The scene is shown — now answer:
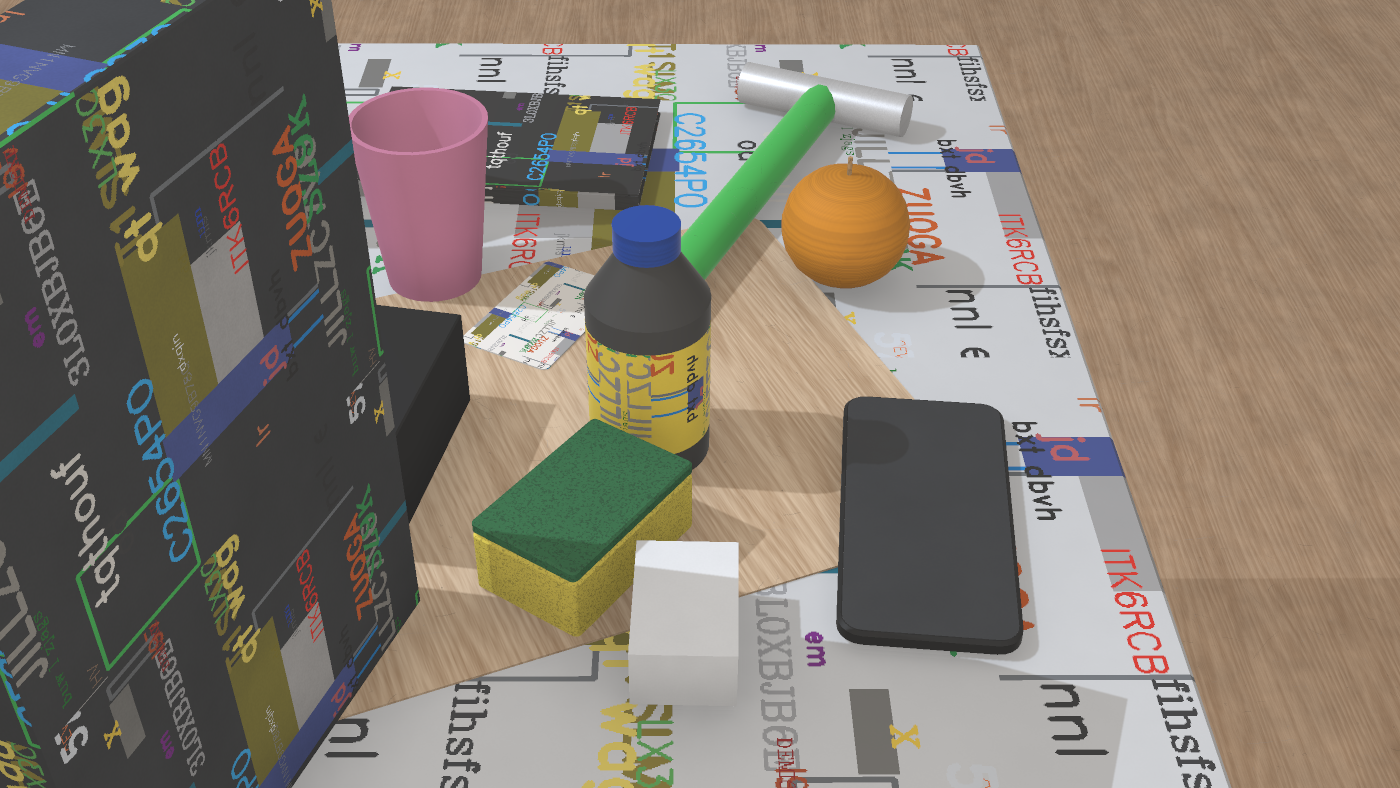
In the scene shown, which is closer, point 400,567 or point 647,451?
point 400,567

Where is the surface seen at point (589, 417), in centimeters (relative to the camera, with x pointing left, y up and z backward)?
(5.2, -1.1, -73.2)

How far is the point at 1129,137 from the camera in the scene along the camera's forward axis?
7.823ft

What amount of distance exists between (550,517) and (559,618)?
0.138ft

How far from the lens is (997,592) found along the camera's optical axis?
65.8cm

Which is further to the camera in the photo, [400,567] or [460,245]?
[460,245]

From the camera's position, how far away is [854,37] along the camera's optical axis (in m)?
2.653

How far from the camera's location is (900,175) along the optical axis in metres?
0.949

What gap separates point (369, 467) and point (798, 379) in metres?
0.266

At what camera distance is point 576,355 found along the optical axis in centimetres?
80.1

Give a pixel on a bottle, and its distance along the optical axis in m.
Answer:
(650, 336), 0.672 m

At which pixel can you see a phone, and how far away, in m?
(927, 528), 0.688 m

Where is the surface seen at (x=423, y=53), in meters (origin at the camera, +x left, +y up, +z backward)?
(0.192, 0.236, -1.076)

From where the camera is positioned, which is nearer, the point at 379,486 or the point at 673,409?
the point at 379,486

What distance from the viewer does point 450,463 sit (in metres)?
0.733

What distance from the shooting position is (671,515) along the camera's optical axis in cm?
67.6

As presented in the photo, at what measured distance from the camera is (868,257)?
815mm

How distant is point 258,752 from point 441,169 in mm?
332

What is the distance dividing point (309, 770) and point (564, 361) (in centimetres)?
27.1
